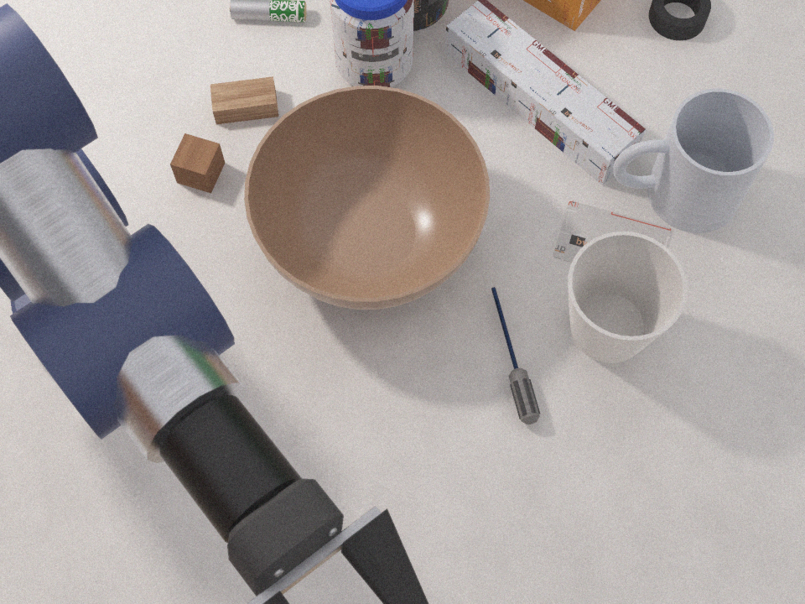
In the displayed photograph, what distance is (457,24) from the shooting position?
3.121 ft

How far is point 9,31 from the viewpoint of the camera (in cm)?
57.4

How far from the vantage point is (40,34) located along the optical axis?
0.995m

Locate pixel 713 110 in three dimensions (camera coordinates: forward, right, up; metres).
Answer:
(0.884, 0.242, 0.149)

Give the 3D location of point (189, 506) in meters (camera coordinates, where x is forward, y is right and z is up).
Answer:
(0.830, -0.156, -0.149)

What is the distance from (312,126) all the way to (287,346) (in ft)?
0.577

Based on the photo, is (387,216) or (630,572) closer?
(630,572)

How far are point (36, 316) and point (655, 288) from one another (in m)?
0.460

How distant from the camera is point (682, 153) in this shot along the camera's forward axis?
2.753 feet

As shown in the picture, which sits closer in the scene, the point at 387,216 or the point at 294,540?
the point at 294,540

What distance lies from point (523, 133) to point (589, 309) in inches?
6.62

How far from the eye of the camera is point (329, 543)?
1.929 ft

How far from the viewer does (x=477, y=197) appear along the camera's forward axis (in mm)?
871

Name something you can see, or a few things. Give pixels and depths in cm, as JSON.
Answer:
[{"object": "battery", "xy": [268, 10], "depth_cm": 98.5}, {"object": "bowl", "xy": [366, 196], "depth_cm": 92.7}]

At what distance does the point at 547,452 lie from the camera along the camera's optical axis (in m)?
0.846

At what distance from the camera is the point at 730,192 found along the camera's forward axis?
2.813 ft

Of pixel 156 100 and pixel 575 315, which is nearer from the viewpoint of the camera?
pixel 575 315

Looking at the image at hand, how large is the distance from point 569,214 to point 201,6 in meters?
0.378
